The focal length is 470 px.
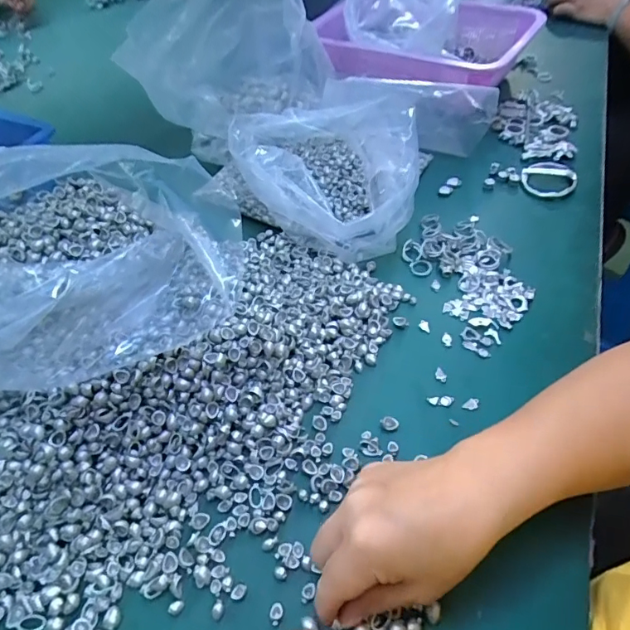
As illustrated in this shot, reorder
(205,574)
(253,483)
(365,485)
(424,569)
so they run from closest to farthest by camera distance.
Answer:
(424,569)
(365,485)
(205,574)
(253,483)

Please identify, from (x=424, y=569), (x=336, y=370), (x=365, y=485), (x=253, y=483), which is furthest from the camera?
(x=336, y=370)

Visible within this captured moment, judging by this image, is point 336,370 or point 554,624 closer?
point 554,624

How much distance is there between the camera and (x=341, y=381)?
0.391m

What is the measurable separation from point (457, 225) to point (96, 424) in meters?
0.389

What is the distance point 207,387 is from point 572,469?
25.3cm

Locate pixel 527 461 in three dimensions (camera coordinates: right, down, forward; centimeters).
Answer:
(11.9, 8.2, 26.5)

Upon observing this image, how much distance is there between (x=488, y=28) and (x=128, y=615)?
78.9cm

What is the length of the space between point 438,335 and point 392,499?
195mm

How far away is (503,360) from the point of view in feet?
1.311

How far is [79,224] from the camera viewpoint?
418mm

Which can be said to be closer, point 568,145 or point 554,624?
point 554,624

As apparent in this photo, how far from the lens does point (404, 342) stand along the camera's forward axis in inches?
16.44

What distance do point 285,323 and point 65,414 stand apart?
0.183 metres

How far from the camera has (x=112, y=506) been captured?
1.074ft

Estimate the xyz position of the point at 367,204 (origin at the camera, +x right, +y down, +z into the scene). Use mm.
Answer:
(56, -118, 501)

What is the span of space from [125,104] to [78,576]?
29.11 inches

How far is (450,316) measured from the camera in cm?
43.3

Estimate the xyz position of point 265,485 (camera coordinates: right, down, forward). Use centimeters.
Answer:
(-3.6, 12.3, 34.1)

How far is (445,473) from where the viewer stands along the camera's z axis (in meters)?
0.268

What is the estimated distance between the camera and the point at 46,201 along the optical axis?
1.499 feet

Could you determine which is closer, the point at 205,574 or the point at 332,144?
the point at 205,574

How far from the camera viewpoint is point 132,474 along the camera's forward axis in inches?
13.46
